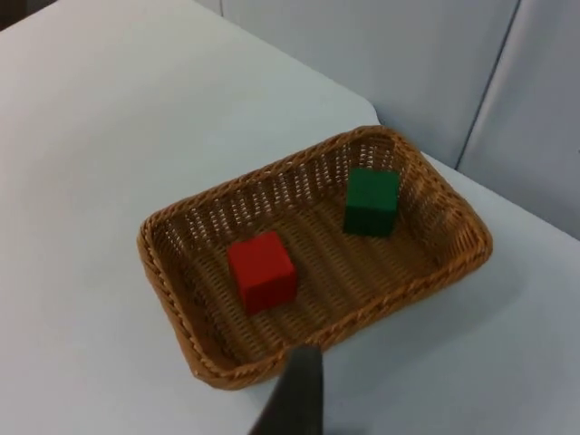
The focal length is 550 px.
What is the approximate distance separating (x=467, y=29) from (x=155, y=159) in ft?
1.19

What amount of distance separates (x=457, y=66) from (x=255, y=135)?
0.787 feet

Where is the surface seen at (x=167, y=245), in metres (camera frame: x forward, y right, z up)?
(0.528, -0.116, -0.012)

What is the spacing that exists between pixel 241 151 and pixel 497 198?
294mm

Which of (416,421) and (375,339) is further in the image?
(375,339)

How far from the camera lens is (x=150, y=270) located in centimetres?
48.4

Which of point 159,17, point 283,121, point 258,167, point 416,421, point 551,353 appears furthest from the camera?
point 159,17

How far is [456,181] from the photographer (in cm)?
62.3

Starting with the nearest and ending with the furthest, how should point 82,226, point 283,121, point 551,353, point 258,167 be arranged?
point 551,353
point 82,226
point 258,167
point 283,121

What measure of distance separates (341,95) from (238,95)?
0.13 meters

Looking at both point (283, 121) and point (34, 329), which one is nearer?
point (34, 329)

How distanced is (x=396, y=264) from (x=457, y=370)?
114mm

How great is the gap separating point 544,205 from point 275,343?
1.129 ft

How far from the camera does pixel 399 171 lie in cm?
58.1

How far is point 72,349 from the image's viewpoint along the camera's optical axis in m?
0.51

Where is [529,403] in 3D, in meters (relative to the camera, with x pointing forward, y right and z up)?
(0.481, 0.208, -0.148)

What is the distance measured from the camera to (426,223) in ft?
1.84

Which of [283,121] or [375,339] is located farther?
[283,121]

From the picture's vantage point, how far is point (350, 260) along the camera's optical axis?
1.814 ft

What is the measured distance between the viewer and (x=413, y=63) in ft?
2.01

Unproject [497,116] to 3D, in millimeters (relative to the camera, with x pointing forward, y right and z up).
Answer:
(584, 219, 122)

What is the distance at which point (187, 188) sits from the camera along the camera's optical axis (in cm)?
62.1

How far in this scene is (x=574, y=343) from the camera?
51.3cm
